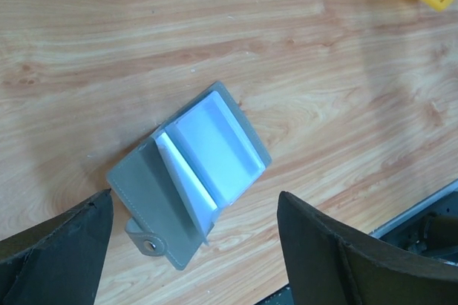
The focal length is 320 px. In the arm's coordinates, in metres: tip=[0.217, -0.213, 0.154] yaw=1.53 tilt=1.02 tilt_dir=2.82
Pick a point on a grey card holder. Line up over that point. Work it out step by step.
Grey card holder: at (177, 185)
Spot straight below the gripper: (133, 190)
Gap right in the image ~ 0.039 m
Gap up in the image ~ 0.004 m
Image right, in the arm's axes = (cos(yaw), sin(yaw)) = (cos(1.53), sin(1.53)) = (0.041, 0.999)
Image up, in the arm's axes = (-sin(yaw), cos(yaw)) = (-0.999, 0.041)
Move = gap right * image right + gap up * image up = 0.039 * (0.041, 0.999) + 0.004 * (-0.999, 0.041) = (-0.002, 0.039) m
Target = tip + move = (0.217, -0.213) + (-0.002, 0.039) = (0.215, -0.174) m
Length of the move = sqrt((-0.002)**2 + 0.039**2) = 0.039 m
Lined up to begin with (within 0.02 m)? 0.039 >= 0.02, so no
